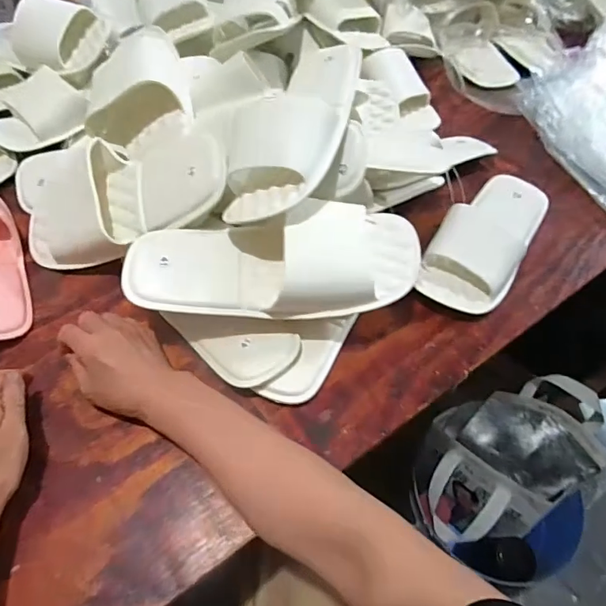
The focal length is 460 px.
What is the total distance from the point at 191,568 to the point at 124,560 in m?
0.053

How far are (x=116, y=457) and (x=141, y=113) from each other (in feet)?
1.152

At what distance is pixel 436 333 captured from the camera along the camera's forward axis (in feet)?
1.598

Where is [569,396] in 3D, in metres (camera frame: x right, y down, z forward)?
(0.439, 0.153, 0.761)

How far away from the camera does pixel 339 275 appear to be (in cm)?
41.8

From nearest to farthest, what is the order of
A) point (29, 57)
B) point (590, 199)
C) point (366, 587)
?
point (366, 587), point (590, 199), point (29, 57)

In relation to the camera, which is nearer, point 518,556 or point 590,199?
point 590,199

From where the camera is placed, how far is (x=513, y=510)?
0.751 metres

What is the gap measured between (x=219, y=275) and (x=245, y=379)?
0.101 meters

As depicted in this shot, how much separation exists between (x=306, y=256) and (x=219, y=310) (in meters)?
0.097

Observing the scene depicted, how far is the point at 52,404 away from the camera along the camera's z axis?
42.9cm

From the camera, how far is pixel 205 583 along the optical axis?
0.919 meters

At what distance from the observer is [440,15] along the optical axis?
766mm

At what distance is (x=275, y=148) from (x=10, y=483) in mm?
348

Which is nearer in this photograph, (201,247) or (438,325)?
(201,247)

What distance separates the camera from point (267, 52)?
69.6 centimetres

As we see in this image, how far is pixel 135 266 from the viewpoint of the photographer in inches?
16.65

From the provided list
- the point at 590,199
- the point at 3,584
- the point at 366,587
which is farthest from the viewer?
the point at 590,199

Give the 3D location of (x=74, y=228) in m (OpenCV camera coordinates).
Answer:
(-0.272, -0.088, 0.549)

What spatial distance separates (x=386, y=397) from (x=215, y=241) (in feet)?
0.737

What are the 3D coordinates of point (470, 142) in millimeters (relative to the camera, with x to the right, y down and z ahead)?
(219, -210, 603)

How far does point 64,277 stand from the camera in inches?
20.44
